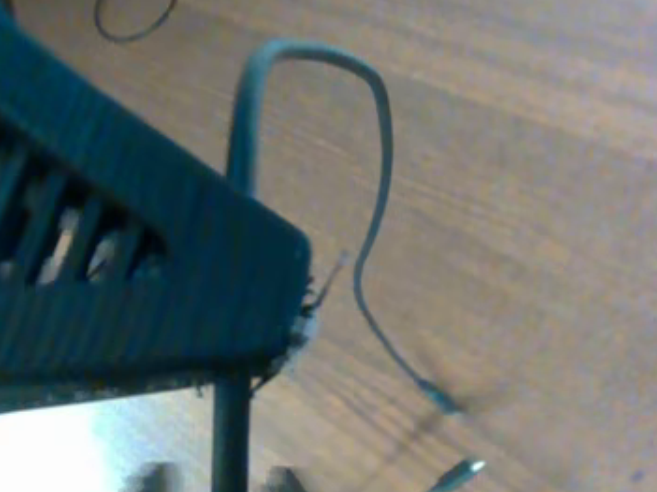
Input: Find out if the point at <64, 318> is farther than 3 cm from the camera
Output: yes
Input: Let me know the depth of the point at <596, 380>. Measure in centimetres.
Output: about 43.4 cm
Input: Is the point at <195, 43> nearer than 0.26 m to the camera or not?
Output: no
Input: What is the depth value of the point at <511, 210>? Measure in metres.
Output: about 0.489 m
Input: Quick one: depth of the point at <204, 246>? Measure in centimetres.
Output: about 6.3 cm
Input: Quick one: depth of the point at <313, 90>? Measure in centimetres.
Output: about 57.2 cm
